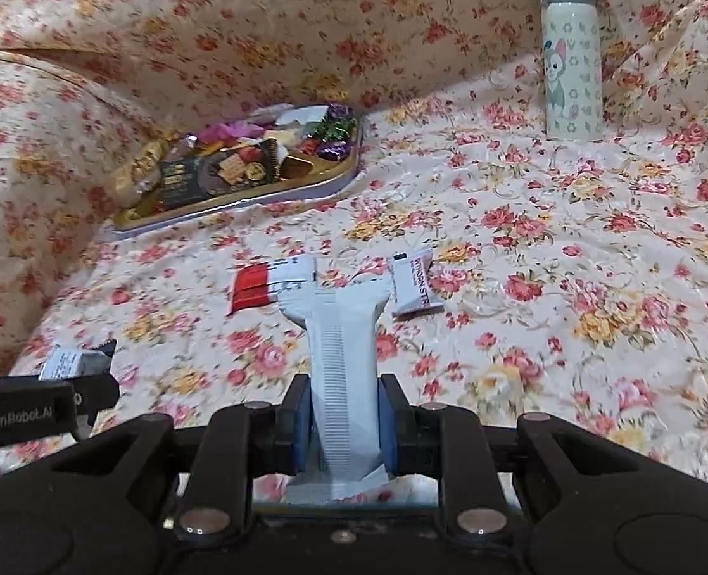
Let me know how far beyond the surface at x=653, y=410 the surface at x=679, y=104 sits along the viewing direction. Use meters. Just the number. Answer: 0.135
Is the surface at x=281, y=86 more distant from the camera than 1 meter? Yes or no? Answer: no
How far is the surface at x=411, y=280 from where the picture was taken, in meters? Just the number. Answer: 0.336
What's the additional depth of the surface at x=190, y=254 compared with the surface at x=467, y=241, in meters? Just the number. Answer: 0.089
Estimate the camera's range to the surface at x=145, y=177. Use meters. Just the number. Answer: 0.514
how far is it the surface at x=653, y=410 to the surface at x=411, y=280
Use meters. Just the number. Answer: 0.187
